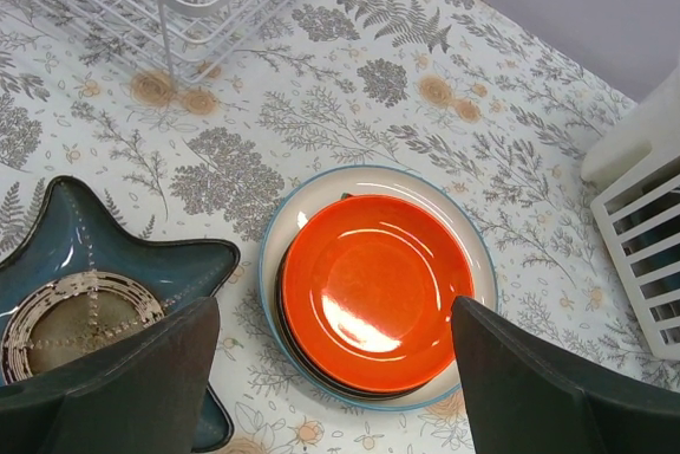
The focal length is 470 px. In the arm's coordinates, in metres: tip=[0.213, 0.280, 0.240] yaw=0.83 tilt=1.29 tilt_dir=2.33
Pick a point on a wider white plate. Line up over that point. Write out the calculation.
Wider white plate: pixel (320, 190)
Going straight down, the gripper lands at: (265, 388)
Gap right in the picture ≈ 0.033 m
Gap up in the picture ≈ 0.159 m
Picture right, in the arm's axes = (cos(yaw), sin(yaw)) = (cos(0.83), sin(0.83)) = (0.675, 0.738)
Picture up, in the arm's axes = (-sin(yaw), cos(yaw)) = (-0.738, 0.675)
Move = gap right * picture right + gap up * picture up = 0.033 * (0.675, 0.738) + 0.159 * (-0.738, 0.675) = (-0.095, 0.132) m
Target = tip + move = (0.213, 0.280) + (-0.095, 0.132) = (0.118, 0.412) m
Length of the move = sqrt((-0.095)^2 + 0.132^2) = 0.163 m
Lined up to begin with (within 0.02 m)? 0.163 >= 0.02, so no
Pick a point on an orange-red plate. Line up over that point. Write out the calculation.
Orange-red plate: pixel (376, 272)
Going straight down, the gripper lands at: (265, 388)
Gap right in the picture ≈ 0.078 m
Gap up in the picture ≈ 0.087 m
Picture right, in the arm's axes = (cos(yaw), sin(yaw)) = (cos(0.83), sin(0.83)) = (0.675, 0.738)
Picture up, in the arm's axes = (-sin(yaw), cos(yaw)) = (-0.738, 0.675)
Move = gap right * picture right + gap up * picture up = 0.078 * (0.675, 0.738) + 0.087 * (-0.738, 0.675) = (-0.012, 0.116) m
Target = tip + move = (0.213, 0.280) + (-0.012, 0.116) = (0.201, 0.396) m
Length of the move = sqrt((-0.012)^2 + 0.116^2) = 0.117 m
Lined up to begin with (within 0.02 m)? 0.117 >= 0.02, so no
